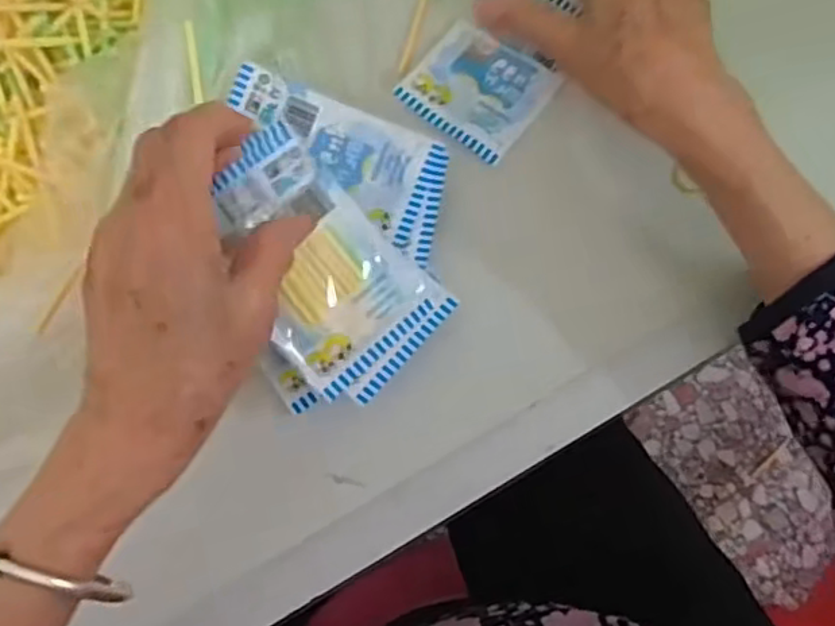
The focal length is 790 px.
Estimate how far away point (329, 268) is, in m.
0.345
